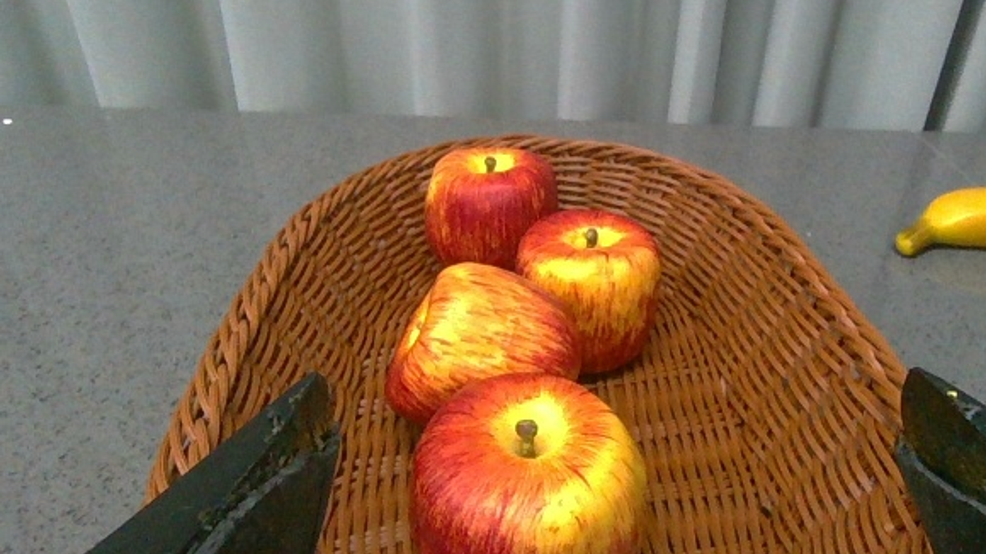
The up/down move of the end effector in its own frame that lines it up with the apples at (529, 502) is eight centimetres down.
The approach depth from the fingertips to the apples at (529, 502) is about four centimetres.
For alignment with the apples at (529, 502), the direction of travel is left.
